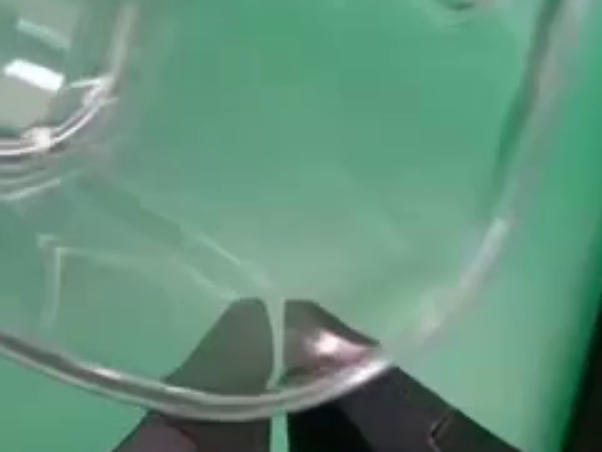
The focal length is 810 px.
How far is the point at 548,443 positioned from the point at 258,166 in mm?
132

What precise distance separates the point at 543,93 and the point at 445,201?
4.3cm

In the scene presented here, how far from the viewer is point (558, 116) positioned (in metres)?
0.236

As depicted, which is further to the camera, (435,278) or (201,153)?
(435,278)

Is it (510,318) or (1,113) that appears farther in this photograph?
(510,318)

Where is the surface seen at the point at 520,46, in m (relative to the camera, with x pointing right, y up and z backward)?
(0.059, 0.049, -0.226)

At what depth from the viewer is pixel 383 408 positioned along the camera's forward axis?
0.078 metres

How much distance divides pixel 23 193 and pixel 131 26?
0.043m

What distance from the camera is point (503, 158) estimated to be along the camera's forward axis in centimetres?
22.9

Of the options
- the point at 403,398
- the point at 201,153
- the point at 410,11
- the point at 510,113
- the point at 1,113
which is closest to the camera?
the point at 403,398

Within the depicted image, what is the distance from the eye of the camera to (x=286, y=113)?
195 mm

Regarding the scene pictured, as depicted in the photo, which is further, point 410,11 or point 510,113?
point 510,113

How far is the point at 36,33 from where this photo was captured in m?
0.163

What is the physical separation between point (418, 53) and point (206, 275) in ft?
0.259

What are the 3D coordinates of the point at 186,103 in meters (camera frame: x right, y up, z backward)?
(-0.026, 0.028, -0.182)

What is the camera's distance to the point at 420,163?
0.216 m

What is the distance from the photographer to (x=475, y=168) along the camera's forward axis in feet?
0.740

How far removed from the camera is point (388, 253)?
216 millimetres

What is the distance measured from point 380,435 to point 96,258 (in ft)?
0.388

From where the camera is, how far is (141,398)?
7.38 inches

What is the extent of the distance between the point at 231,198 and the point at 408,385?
114mm

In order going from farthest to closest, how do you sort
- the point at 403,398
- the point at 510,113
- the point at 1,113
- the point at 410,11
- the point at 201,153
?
the point at 510,113 > the point at 410,11 > the point at 201,153 > the point at 1,113 > the point at 403,398

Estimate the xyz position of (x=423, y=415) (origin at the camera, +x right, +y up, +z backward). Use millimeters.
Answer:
(11, -17, -76)
